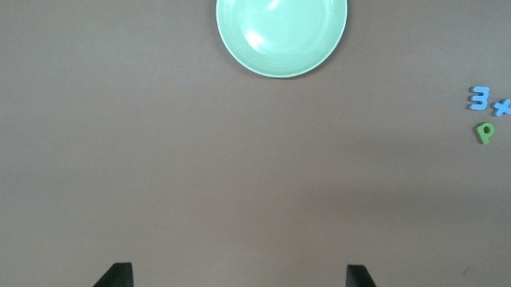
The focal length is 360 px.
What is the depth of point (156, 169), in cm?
62.6
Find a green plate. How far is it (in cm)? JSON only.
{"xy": [283, 9], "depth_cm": 56.7}
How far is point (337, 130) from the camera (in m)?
0.596
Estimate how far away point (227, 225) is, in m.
0.634
